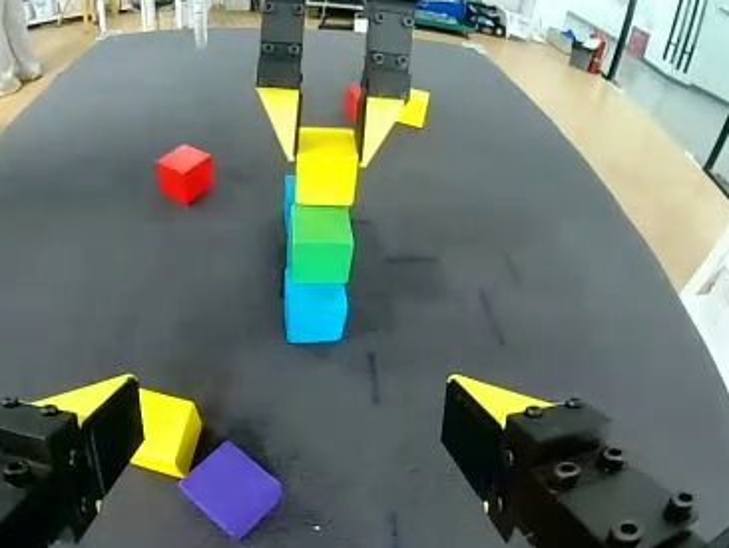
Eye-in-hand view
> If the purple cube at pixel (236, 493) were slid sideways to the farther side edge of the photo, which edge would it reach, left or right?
Right
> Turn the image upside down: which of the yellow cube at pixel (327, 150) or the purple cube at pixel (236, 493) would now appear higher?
The purple cube
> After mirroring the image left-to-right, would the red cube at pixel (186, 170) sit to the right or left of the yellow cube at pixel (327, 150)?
Right
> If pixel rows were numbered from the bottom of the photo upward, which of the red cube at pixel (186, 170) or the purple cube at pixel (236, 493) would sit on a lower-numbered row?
The purple cube
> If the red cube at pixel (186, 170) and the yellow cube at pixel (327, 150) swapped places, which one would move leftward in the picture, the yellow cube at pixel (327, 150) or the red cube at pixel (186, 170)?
The yellow cube
